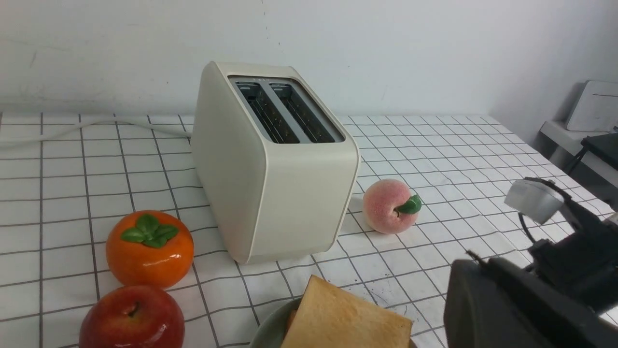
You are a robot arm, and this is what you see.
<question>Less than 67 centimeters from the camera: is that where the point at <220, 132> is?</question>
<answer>Yes</answer>
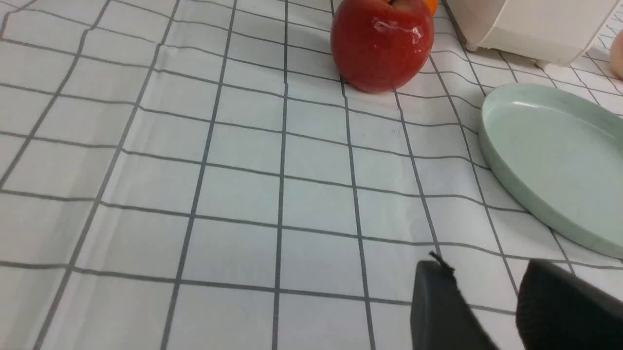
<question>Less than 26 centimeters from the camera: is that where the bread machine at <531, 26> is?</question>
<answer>No</answer>
